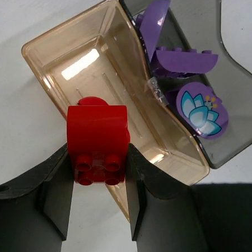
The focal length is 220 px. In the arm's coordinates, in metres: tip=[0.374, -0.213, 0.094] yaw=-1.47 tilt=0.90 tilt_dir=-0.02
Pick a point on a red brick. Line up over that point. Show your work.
Red brick: at (98, 128)
Spot straight below the gripper: (98, 147)
Offset right in the image ≈ -0.005 m
Offset up in the image ≈ 0.014 m
Image right, in the arm's axes = (cos(yaw), sin(yaw)) = (cos(-1.47), sin(-1.47)) = (0.101, -0.995)
Image up, in the arm's axes = (-sin(yaw), cos(yaw)) = (0.995, 0.101)
Move = offset right · image right + offset up · image up = -0.005 · (0.101, -0.995) + 0.014 · (0.995, 0.101) = (0.013, 0.006) m
New position = tip + move = (0.374, -0.213) + (0.013, 0.006) = (0.387, -0.207) m
Distance to move = √(0.013² + 0.006²) = 0.014 m
Lined up before the move (within 0.02 m)? 0.014 < 0.02, so yes
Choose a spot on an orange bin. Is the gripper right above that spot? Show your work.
Orange bin: at (94, 59)
Spot straight below the gripper: (98, 147)
Offset right in the image ≈ 0.004 m
Offset up in the image ≈ 0.082 m
Image right, in the arm's axes = (cos(yaw), sin(yaw)) = (cos(-1.47), sin(-1.47)) = (0.101, -0.995)
Image up, in the arm's axes = (-sin(yaw), cos(yaw)) = (0.995, 0.101)
Move = offset right · image right + offset up · image up = 0.004 · (0.101, -0.995) + 0.082 · (0.995, 0.101) = (0.082, 0.004) m
New position = tip + move = (0.374, -0.213) + (0.082, 0.004) = (0.456, -0.209) m
Distance to move = √(0.082² + 0.004²) = 0.082 m
Lined up (within 0.02 m)? 0.082 ≥ 0.02, so no
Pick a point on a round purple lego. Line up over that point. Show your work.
Round purple lego: at (199, 110)
Spot straight below the gripper: (98, 147)
Offset right in the image ≈ 0.101 m
Offset up in the image ≈ 0.028 m
Image right, in the arm's axes = (cos(yaw), sin(yaw)) = (cos(-1.47), sin(-1.47)) = (0.101, -0.995)
Image up, in the arm's axes = (-sin(yaw), cos(yaw)) = (0.995, 0.101)
Move = offset right · image right + offset up · image up = 0.101 · (0.101, -0.995) + 0.028 · (0.995, 0.101) = (0.038, -0.098) m
New position = tip + move = (0.374, -0.213) + (0.038, -0.098) = (0.412, -0.311) m
Distance to move = √(0.038² + (-0.098)²) = 0.105 m
Lined up before the move (within 0.02 m)? 0.105 ≥ 0.02, so no
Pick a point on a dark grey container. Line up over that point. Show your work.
Dark grey container: at (249, 92)
Spot straight below the gripper: (98, 147)
Offset right in the image ≈ 0.142 m
Offset up in the image ≈ 0.044 m
Image right, in the arm's axes = (cos(yaw), sin(yaw)) = (cos(-1.47), sin(-1.47)) = (0.101, -0.995)
Image up, in the arm's axes = (-sin(yaw), cos(yaw)) = (0.995, 0.101)
Move = offset right · image right + offset up · image up = 0.142 · (0.101, -0.995) + 0.044 · (0.995, 0.101) = (0.058, -0.137) m
New position = tip + move = (0.374, -0.213) + (0.058, -0.137) = (0.432, -0.350) m
Distance to move = √(0.058² + (-0.137)²) = 0.149 m
Lined up before the move (within 0.02 m)? 0.149 ≥ 0.02, so no
